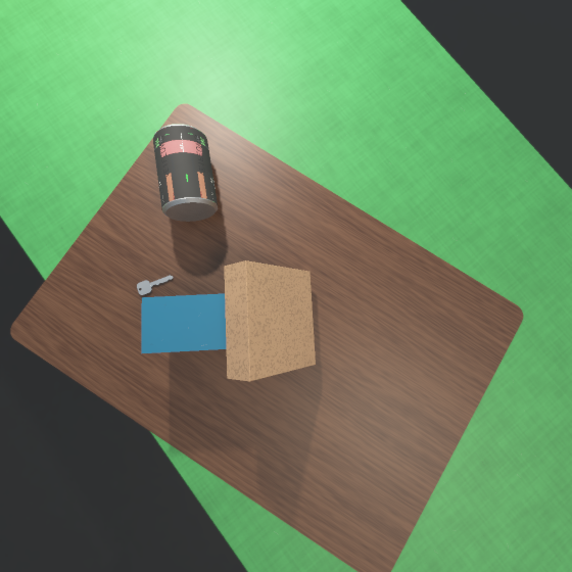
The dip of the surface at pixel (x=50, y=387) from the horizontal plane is 0°.
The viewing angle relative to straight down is 7°.
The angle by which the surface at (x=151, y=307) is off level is 0°.
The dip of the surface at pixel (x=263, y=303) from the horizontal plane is 49°.
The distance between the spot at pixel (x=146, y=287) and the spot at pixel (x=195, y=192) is 16 cm.
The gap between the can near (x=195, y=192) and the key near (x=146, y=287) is 8 cm.
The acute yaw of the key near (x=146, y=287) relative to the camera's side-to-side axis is 22°.
